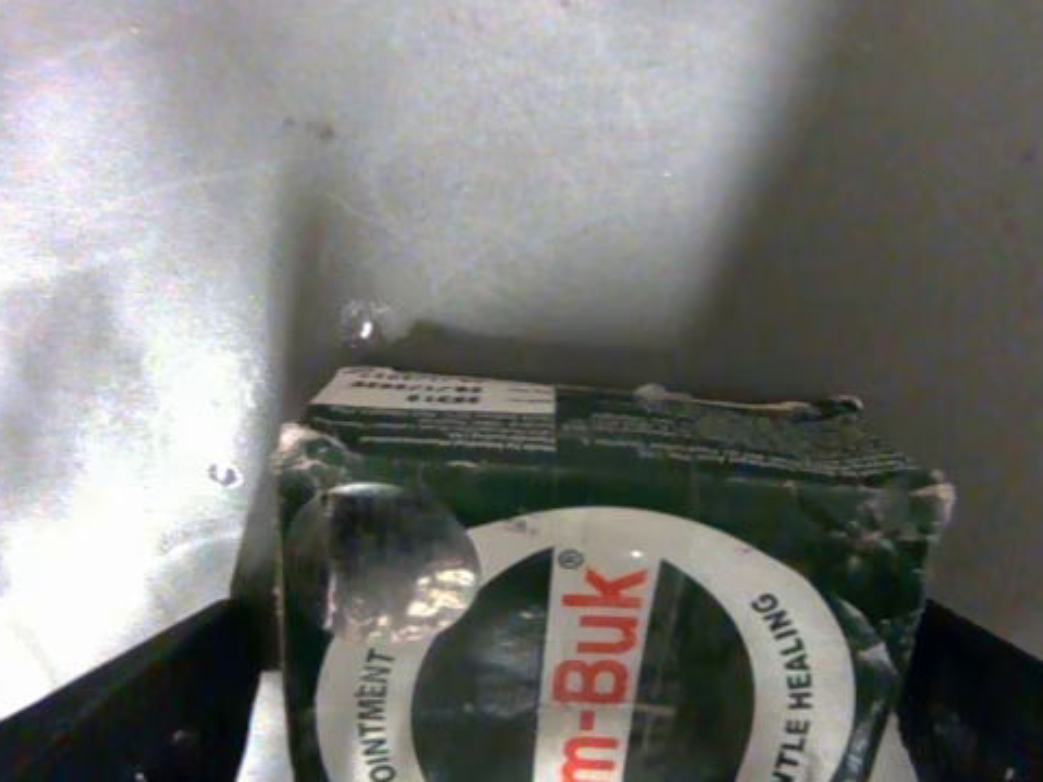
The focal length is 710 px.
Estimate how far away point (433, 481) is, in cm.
6.3
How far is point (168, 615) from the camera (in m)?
0.094
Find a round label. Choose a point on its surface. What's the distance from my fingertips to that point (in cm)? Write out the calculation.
Where the fingertips would meet: at (559, 641), depth ≈ 9.5 cm
Round label: at (639, 661), depth ≈ 6.9 cm
Ahead = object depth - fingertip depth = 6.9 - 9.5 = -2.6 cm
Right of the fingertips ≈ 0.8 cm
Down from the fingertips ≈ -0.7 cm
Total distance = sqrt(ahead^2 + right^2 + down^2) = sqrt((-2.6)^2 + 0.8^2 + (-0.7)^2) = 2.8 cm
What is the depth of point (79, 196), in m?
0.076
